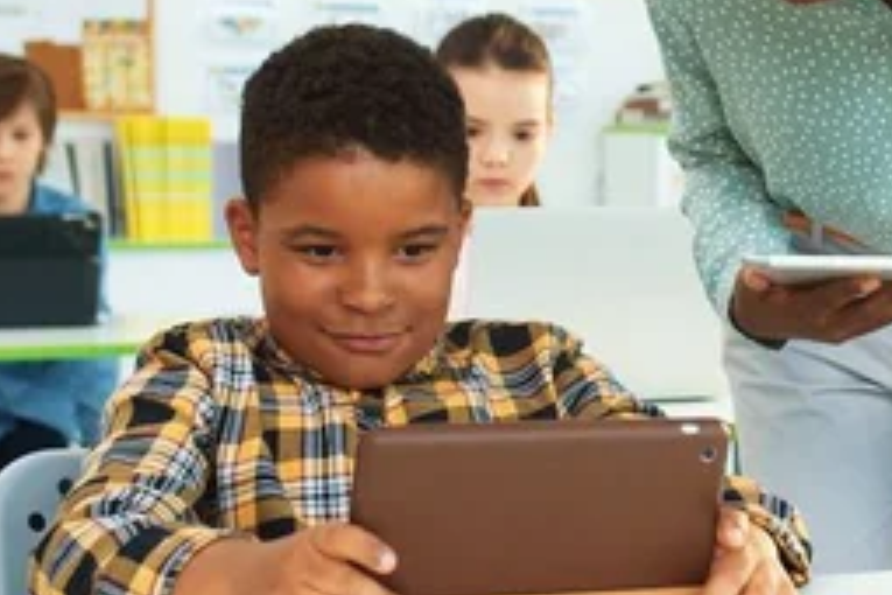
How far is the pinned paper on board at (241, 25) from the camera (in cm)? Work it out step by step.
Opposite edges: (200, 26), (281, 26)
Actual size ~ 20.1 cm
Apparent size = 281 - 200 = 81 px
Focal length ~ 2650 px
Depth = focal length * actual size / apparent size = 2650 * 20.1 / 81 = 657.6 cm
